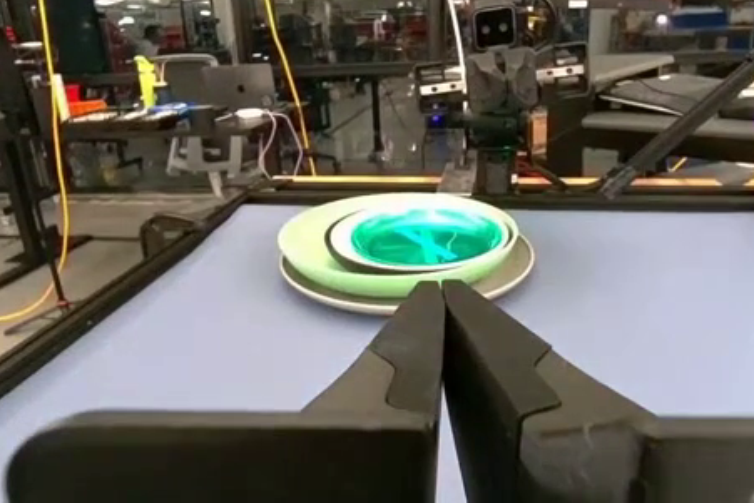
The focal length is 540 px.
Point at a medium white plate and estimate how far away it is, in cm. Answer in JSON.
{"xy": [505, 278], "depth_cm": 51.9}
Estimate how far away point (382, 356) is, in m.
0.071
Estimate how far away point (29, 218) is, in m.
2.708
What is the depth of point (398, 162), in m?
3.798
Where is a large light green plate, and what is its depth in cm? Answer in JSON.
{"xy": [301, 238], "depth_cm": 59.9}
